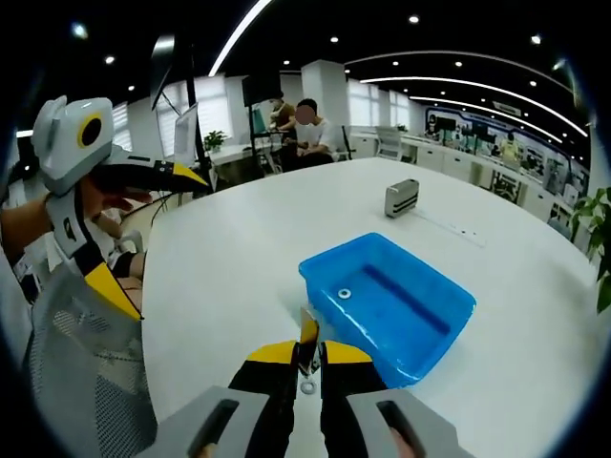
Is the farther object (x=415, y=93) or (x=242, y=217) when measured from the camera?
(x=415, y=93)

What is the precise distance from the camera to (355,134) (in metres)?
3.083

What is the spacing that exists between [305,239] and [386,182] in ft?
1.400

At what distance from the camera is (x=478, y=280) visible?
230 millimetres

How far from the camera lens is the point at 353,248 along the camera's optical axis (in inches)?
9.79

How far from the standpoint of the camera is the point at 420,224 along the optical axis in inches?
14.92

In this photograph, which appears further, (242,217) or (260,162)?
(260,162)

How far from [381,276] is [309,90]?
3963 millimetres

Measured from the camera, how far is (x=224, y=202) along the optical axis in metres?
0.555

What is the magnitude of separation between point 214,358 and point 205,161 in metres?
0.805

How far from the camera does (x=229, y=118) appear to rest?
11.504ft

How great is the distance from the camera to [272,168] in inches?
86.52

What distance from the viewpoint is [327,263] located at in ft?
0.770

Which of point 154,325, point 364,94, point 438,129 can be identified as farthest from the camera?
point 364,94

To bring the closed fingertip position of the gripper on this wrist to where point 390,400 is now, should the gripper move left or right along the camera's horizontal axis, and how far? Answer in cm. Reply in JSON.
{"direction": "right", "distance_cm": 2.3}

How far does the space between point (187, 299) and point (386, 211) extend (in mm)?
407

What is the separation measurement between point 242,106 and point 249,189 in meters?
4.179

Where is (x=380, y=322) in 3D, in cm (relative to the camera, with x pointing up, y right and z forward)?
(-9.0, 8.0, 20.1)

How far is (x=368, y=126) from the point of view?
464.4 centimetres

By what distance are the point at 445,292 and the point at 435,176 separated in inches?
30.37

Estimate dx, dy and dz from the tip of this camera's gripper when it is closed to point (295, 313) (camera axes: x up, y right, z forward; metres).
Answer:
(-0.022, -0.019, 0.100)

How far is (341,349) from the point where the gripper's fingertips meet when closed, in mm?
37

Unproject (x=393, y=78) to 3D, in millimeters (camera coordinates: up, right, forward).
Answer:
(3907, 2038, 3292)

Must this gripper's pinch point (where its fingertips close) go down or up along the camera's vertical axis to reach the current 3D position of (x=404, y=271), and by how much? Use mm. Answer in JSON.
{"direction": "up", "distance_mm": 26}

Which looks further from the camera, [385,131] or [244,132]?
[244,132]

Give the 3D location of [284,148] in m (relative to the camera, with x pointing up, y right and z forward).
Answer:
(1.131, -0.293, 2.233)

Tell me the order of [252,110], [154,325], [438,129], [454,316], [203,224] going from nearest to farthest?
[454,316] < [154,325] < [203,224] < [252,110] < [438,129]
